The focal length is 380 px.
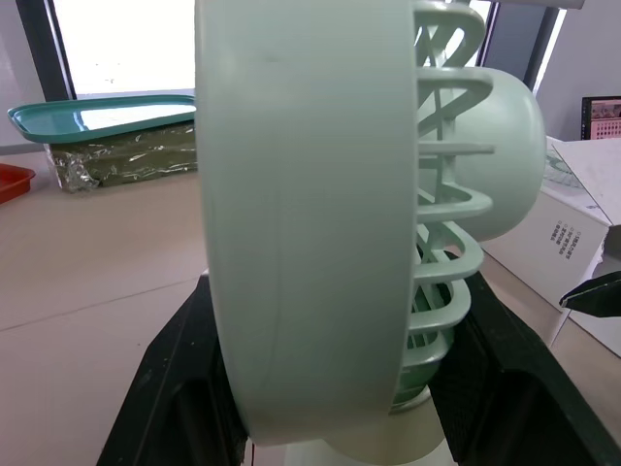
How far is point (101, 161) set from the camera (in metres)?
0.417

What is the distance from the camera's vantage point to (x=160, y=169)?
456 millimetres

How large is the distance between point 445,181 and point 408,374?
0.035 meters

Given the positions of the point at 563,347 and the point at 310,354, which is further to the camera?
the point at 563,347

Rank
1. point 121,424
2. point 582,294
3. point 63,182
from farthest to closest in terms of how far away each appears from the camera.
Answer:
point 63,182 → point 582,294 → point 121,424

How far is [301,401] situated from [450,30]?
0.217ft

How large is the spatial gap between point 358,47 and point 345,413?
5.8cm

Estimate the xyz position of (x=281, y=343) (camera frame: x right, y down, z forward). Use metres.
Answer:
(-0.005, 0.017, 0.058)

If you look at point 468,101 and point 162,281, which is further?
point 162,281

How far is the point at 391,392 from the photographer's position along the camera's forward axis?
62mm

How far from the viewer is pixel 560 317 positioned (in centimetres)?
30.9

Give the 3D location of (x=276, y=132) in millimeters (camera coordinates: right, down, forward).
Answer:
(-5, -15, 56)

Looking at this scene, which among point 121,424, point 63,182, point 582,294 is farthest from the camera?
point 63,182

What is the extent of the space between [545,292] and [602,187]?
93mm

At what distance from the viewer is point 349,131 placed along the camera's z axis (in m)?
0.057

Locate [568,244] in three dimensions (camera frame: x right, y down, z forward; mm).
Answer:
(199, 9, 296)

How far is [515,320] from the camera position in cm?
6.5

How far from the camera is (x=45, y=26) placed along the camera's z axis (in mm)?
550

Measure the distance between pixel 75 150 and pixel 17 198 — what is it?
0.097 metres

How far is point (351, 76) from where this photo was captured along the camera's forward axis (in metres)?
0.057

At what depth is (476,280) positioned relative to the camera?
0.239ft
